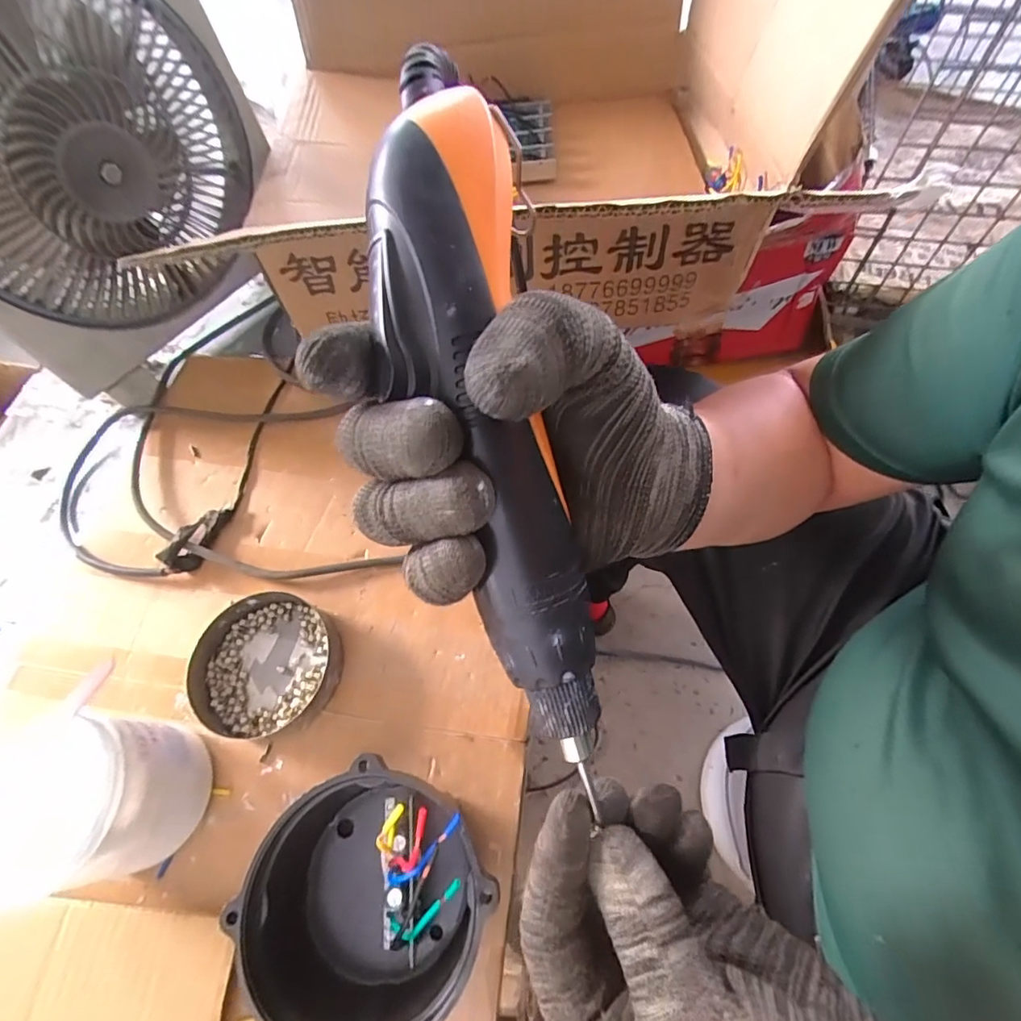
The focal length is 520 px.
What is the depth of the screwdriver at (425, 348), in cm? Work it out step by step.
Opposite edges: (461, 86), (594, 824)
Real span across the line of sight ≈ 25.7 cm
Span in the image = √((594 − 461)² + (824 − 86)²) = 750 px
Depth = focal length × real span ÷ span in the image = 520 × 25.7 ÷ 750 = 17.8 cm
